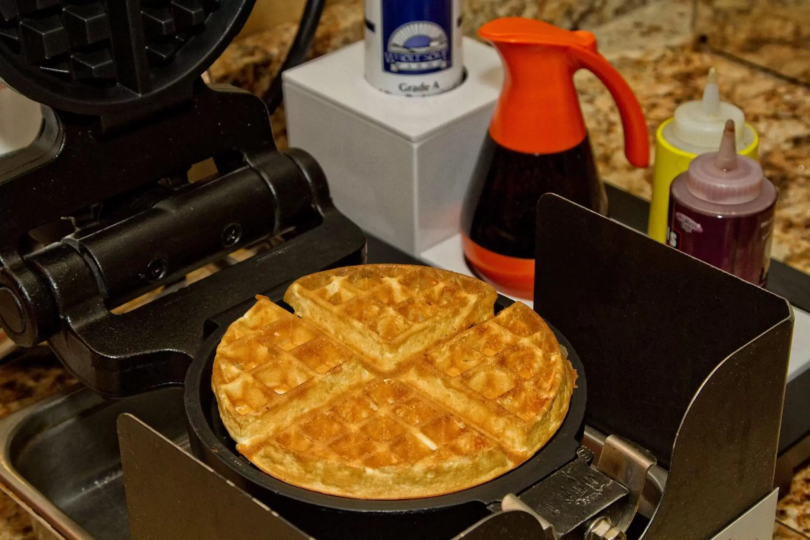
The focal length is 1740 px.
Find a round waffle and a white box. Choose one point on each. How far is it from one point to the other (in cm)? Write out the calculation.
Round waffle: pixel (390, 384), depth: about 95.4 cm
White box: pixel (394, 142), depth: about 119.0 cm
Difference across the image: about 15.1 cm
Depth difference = 119.0 - 95.4 = 23.6 cm
Straight-line distance = sqrt(difference across the image^2 + depth difference^2) = sqrt(15.1^2 + 23.6^2) = 28.0 cm
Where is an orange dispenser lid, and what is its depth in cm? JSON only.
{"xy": [554, 90], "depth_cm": 111.8}
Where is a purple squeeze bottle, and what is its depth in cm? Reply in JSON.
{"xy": [723, 212], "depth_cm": 109.2}
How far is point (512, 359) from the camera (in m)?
0.960
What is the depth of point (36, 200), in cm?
96.9
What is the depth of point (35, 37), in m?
0.928
